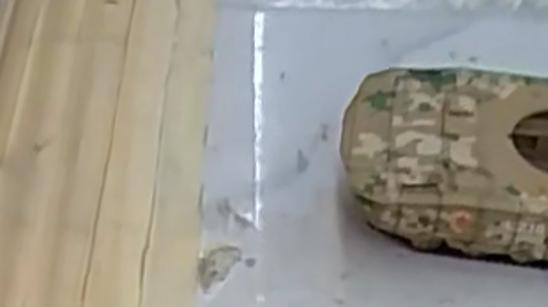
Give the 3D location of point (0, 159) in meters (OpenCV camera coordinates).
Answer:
(-0.071, 0.002, 0.259)

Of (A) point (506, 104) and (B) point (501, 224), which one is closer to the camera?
(B) point (501, 224)

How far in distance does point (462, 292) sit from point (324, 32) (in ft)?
0.336

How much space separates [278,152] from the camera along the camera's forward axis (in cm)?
27.4

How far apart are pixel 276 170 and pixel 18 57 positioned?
0.273 feet

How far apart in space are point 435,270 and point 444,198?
24 millimetres

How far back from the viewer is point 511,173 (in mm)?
238

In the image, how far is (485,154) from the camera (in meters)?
0.244

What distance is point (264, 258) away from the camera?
0.252m

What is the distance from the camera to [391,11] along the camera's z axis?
0.320 meters

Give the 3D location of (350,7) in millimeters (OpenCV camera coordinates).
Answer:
(24, -46, 321)

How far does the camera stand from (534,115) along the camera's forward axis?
0.845 feet

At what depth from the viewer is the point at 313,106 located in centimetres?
28.8

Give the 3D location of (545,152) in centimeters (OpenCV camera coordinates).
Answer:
(7.0, 0.0, 26.4)

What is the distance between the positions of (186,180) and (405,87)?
6.2cm

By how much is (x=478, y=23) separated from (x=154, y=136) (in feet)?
0.374

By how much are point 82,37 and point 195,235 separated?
76 mm

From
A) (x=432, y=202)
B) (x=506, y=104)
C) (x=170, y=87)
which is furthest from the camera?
(x=170, y=87)

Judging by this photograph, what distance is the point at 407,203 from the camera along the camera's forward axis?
0.234 m

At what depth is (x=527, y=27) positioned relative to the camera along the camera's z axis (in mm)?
322

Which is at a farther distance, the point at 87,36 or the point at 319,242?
the point at 87,36

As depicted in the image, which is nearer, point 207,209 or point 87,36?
point 207,209

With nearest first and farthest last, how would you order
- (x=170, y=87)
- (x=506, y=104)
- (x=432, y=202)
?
(x=432, y=202) < (x=506, y=104) < (x=170, y=87)
